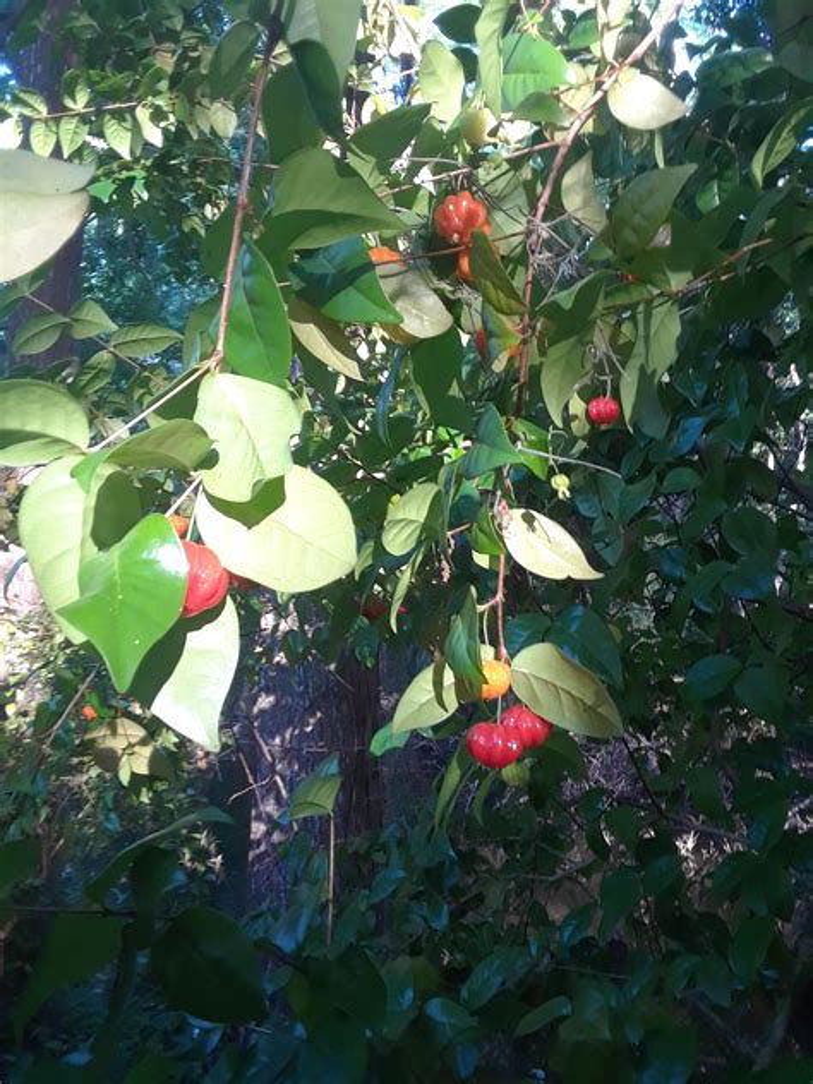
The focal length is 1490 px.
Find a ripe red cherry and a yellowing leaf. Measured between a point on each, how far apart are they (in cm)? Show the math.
Ripe red cherry: at (203, 580), depth ≈ 45.3 cm
Yellowing leaf: at (544, 546), depth ≈ 65.1 cm
Gap in the image plane ≈ 12.2 cm
Depth gap = 65.1 − 45.3 = 19.8 cm
Distance = √(gap in the image plane² + depth gap²) = √(12.2² + 19.8²) = 23.3 cm
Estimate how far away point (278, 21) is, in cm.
47.6
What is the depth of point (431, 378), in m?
0.633
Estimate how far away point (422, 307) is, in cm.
61.3
